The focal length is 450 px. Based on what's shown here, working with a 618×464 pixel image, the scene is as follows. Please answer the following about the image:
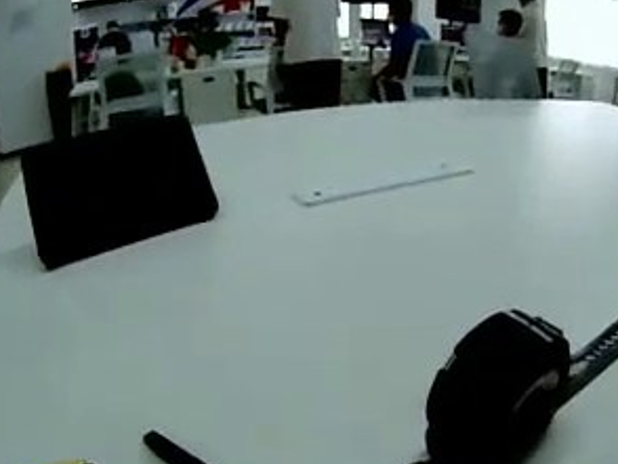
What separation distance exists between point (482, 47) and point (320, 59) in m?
1.245

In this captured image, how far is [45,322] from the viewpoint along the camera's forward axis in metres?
0.364

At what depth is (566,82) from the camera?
15.250 ft

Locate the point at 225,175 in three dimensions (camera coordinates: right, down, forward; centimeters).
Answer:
(-13.3, -8.9, 70.1)

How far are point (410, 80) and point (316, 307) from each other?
2.868 m

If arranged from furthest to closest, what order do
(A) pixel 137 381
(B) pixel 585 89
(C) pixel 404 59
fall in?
(B) pixel 585 89 > (C) pixel 404 59 > (A) pixel 137 381

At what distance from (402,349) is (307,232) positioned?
21.7cm

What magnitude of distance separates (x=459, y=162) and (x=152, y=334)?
576 millimetres

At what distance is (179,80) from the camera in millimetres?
3009

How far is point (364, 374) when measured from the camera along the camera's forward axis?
298mm

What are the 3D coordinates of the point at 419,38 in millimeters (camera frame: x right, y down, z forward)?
(732, -1373, 2878)

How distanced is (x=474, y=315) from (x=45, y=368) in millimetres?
360

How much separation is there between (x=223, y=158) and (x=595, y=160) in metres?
0.734

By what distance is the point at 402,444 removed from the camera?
0.241 meters

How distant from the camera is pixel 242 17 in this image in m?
5.827

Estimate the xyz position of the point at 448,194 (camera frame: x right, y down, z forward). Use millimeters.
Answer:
(192, -53, 597)

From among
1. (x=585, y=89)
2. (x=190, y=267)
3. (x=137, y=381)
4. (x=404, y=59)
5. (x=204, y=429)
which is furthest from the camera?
(x=585, y=89)

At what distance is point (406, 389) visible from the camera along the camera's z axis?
0.283 meters

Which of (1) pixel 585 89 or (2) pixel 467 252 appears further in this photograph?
(1) pixel 585 89

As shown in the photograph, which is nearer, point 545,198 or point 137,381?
point 137,381

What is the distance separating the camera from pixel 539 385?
18.9 centimetres

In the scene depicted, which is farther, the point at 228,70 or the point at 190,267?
the point at 228,70

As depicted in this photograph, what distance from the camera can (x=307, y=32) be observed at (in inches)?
104.76
